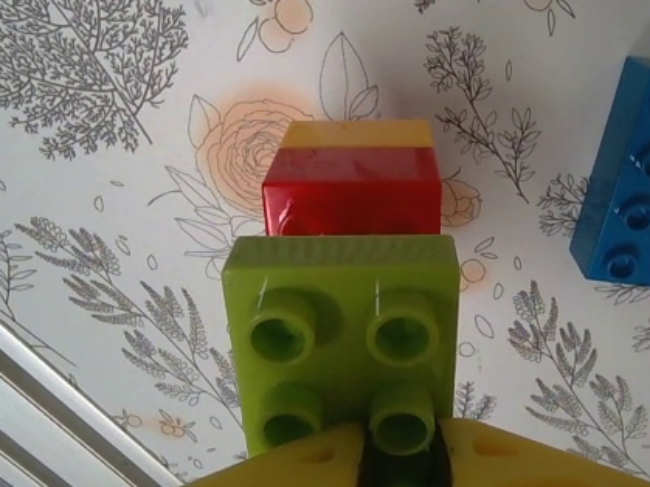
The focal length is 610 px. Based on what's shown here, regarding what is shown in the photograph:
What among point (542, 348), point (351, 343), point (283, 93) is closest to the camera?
point (351, 343)

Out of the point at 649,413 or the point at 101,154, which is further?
the point at 649,413

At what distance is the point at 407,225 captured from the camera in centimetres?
10.9

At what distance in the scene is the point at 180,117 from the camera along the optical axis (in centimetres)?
18.2

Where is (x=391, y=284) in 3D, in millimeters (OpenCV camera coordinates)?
(9, 6, 82)

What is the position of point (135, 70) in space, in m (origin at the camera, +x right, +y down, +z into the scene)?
(-0.053, -0.049, 0.177)

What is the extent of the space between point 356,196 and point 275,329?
32mm

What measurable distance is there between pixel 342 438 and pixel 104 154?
137mm

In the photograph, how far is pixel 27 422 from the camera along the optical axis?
0.246 metres

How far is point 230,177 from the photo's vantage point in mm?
190

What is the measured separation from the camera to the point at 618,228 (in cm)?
16.5

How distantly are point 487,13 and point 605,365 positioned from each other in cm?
13.2

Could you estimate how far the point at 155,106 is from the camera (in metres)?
0.181

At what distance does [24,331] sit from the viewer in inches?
8.82

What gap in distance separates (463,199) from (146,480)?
6.77 inches

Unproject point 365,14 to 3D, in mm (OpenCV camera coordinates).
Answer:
(11, -63, 163)

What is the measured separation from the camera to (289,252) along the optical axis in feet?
0.279

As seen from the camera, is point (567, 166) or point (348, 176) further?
point (567, 166)

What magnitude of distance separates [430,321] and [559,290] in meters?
0.134

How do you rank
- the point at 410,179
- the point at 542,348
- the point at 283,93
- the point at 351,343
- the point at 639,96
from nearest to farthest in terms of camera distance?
the point at 351,343
the point at 410,179
the point at 639,96
the point at 283,93
the point at 542,348

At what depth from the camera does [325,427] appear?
9.0cm
